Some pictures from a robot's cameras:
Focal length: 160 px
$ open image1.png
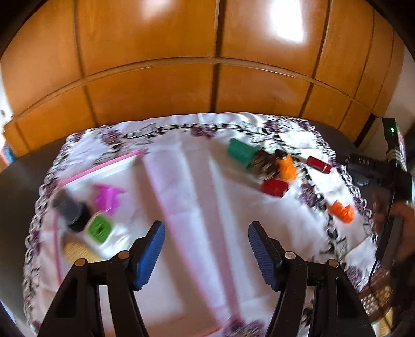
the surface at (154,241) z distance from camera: 3.6 in.
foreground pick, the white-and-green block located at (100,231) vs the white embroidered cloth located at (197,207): The white-and-green block.
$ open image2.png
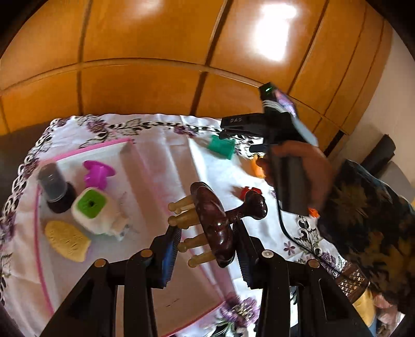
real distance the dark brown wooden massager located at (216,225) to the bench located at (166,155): 9.9 in.
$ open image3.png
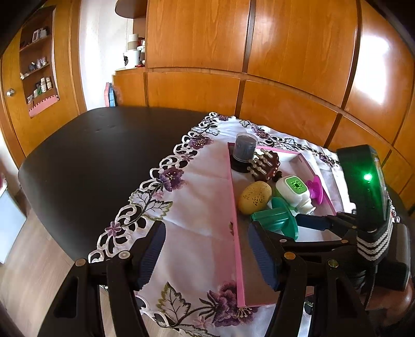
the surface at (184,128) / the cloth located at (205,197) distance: 10.0 in.
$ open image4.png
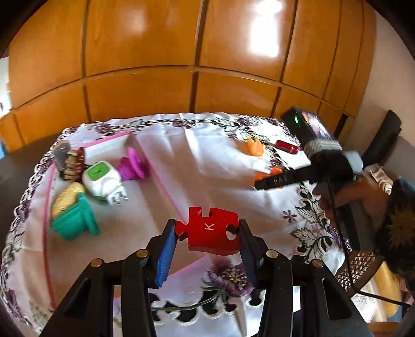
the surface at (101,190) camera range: 7.0 in.
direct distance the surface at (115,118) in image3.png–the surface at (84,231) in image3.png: 18.4 in.
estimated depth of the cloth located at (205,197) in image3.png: 10.3 in.
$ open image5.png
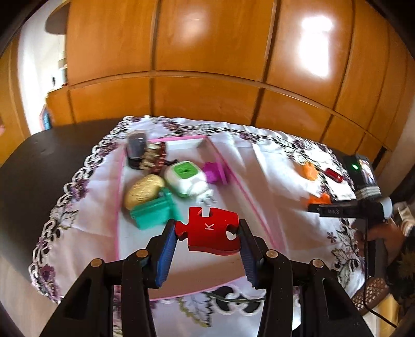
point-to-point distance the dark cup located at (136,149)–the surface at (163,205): 5.5 in.
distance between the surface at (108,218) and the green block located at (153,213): 3.5 in.
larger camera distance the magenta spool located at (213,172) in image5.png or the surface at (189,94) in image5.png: The surface at (189,94) in image5.png.
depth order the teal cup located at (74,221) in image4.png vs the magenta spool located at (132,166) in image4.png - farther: The magenta spool.
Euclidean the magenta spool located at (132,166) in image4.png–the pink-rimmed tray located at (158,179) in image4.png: 1.7 in.
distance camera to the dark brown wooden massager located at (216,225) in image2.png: 3.5 in.
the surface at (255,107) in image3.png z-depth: 19.8 in.
